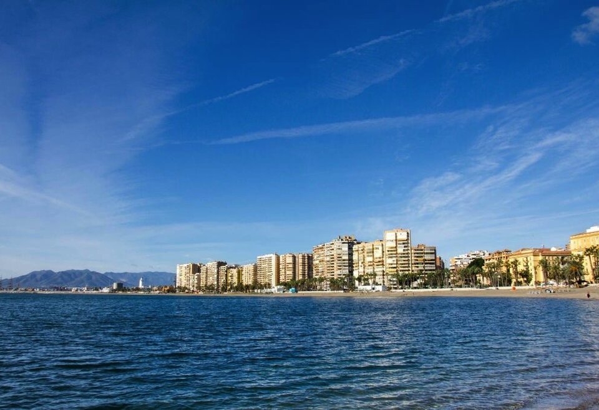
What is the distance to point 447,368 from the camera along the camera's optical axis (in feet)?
80.8

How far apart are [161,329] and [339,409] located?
39.3 m

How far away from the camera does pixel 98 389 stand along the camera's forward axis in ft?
69.8

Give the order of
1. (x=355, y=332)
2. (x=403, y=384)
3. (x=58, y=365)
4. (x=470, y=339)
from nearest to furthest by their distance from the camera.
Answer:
(x=403, y=384) < (x=58, y=365) < (x=470, y=339) < (x=355, y=332)

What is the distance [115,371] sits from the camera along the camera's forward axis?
1003 inches

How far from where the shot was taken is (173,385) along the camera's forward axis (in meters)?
22.0

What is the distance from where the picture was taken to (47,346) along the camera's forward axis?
35938 millimetres

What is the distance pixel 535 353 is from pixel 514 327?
61.7 ft

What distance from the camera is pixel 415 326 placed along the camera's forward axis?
51.2 meters

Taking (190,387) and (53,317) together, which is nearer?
(190,387)

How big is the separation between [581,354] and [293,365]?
1770cm

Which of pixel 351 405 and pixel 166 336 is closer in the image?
pixel 351 405

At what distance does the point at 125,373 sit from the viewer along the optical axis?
24953 millimetres

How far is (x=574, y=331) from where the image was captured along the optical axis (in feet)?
133

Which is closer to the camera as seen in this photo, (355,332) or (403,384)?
(403,384)

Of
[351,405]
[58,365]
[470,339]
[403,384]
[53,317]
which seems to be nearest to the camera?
[351,405]

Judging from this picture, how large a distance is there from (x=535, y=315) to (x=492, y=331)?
22089mm

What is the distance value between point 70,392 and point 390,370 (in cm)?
1546

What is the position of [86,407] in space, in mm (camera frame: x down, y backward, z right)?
(7943, -18312, -8360)

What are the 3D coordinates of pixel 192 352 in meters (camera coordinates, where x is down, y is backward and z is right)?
(10.34, -32.56, -7.46)

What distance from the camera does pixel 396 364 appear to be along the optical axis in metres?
26.3

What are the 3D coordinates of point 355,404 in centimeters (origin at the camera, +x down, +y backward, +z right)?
(761, -1781, 213)

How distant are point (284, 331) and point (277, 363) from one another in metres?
20.7
